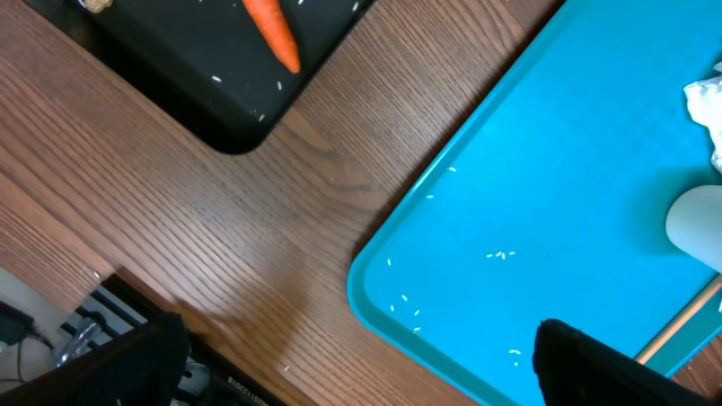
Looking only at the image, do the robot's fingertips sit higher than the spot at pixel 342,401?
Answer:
Yes
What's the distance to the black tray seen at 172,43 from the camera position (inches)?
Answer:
~10.2 inches
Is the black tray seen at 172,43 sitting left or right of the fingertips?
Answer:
Left
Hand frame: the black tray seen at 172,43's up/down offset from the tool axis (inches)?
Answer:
2.4 inches up
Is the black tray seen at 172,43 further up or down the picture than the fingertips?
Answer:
Up
